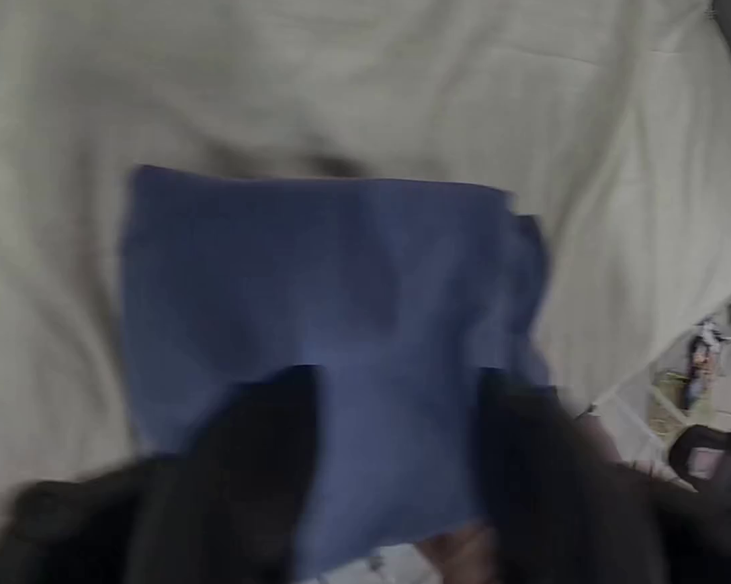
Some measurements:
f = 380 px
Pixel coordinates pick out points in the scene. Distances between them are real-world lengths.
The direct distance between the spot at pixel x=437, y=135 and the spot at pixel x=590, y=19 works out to 11.2 in.
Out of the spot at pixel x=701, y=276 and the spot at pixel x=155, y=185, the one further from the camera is the spot at pixel x=701, y=276.
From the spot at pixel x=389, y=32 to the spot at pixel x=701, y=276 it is 20.4 in.
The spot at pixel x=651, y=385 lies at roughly 44.5 in from the camera.
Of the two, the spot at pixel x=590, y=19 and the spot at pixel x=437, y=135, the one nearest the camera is the spot at pixel x=437, y=135.
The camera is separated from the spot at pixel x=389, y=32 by 8.1 in.
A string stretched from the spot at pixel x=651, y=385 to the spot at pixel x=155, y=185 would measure 61.3 in.
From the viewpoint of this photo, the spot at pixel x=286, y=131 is 7.4 in away.
